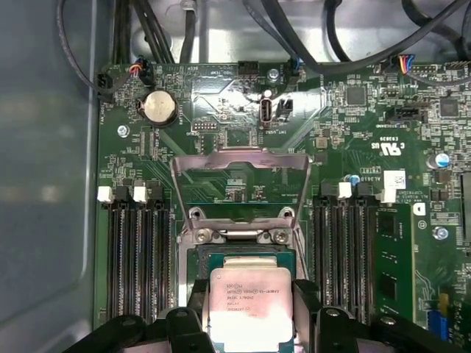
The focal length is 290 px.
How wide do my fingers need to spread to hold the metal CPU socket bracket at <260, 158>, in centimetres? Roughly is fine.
5 cm
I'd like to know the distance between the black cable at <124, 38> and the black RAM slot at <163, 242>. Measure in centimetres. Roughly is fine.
14 cm
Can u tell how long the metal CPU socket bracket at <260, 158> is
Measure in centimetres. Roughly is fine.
8 cm
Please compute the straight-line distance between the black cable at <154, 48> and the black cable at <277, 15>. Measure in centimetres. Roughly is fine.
10 cm
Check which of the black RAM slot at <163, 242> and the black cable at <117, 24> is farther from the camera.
the black cable
